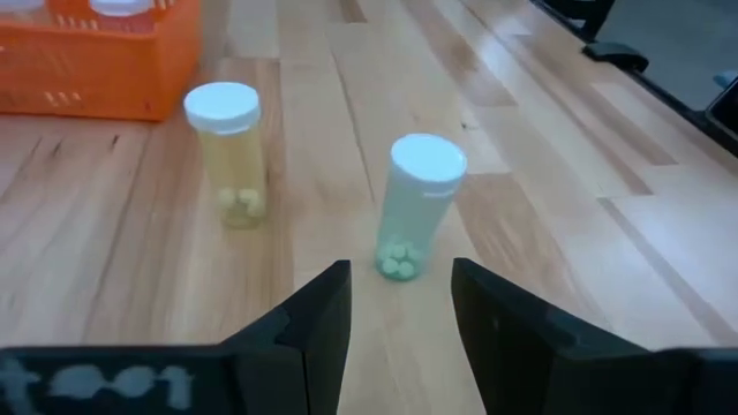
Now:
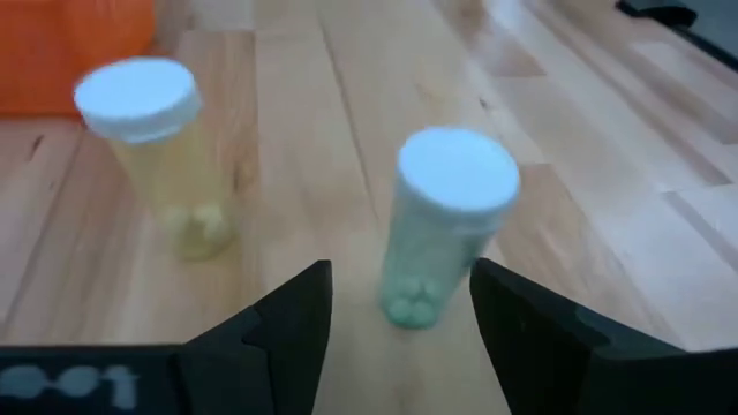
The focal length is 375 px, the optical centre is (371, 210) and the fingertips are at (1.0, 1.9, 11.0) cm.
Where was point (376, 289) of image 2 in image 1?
[372, 253]
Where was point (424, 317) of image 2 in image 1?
[407, 273]
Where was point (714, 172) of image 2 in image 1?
[641, 185]
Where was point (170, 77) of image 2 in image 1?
[243, 96]
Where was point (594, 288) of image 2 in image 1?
[537, 265]
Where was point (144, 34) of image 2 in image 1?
[191, 59]
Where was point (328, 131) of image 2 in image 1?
[339, 142]
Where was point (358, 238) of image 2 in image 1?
[360, 219]
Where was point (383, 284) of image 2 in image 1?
[378, 248]
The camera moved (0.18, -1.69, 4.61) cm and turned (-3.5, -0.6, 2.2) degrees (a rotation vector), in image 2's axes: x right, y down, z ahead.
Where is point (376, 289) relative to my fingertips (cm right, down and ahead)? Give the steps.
Match in image 1: (372, 253)
Lens distortion: small
Without the rotation = (372, 253) rotated by (3.5, 0.6, -2.2) degrees = (377, 230)
Shift in y = 230 - 289 = -59 px
Pixels from centre = 230 - 210 = 20 px
Depth = (focal length · move down - pixels from centre · move ahead) / shift = (375 · (-1.69) - 20 · 4.61) / (-59) = (-633.75 - 92.2) / (-59) = -725.95 / (-59) = 12.3 cm
Right of the camera = (x - centre x) · depth / focal length = (376 - 371) · 12.3 / 375 = 0.2 cm
Down from the camera = (y - centre y) · depth / focal length = (289 - 210) · 12.3 / 375 = 2.6 cm
From the fingertips = (right, down, depth) - fingertips = (0.2, 2.6, 12.3) - (1.0, 1.9, 11.0) = (-0.8, 0.7, 1.3) cm
Between the fingers? maybe
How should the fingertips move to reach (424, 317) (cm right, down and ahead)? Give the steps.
Match in image 1: (407, 273)
Lens distortion: small
Without the rotation = (407, 273) rotated by (3.5, 0.6, -2.2) degrees = (413, 248)
Shift in y = 248 - 317 = -69 px
Pixels from centre = 248 - 210 = 38 px
Depth = (focal length · move down - pixels from centre · move ahead) / shift = (375 · (-1.69) - 38 · 4.61) / (-69) = (-633.75 - 175.18) / (-69) = -808.93 / (-69) = 11.7 cm
Right of the camera = (x - centre x) · depth / focal length = (424 - 371) · 11.7 / 375 = 1.7 cm
Down from the camera = (y - centre y) · depth / focal length = (317 - 210) · 11.7 / 375 = 3.3 cm
From the fingertips = (right, down, depth) - fingertips = (1.7, 3.3, 11.7) - (1.0, 1.9, 11.0) = (0.7, 1.4, 0.7) cm
Between the fingers? maybe
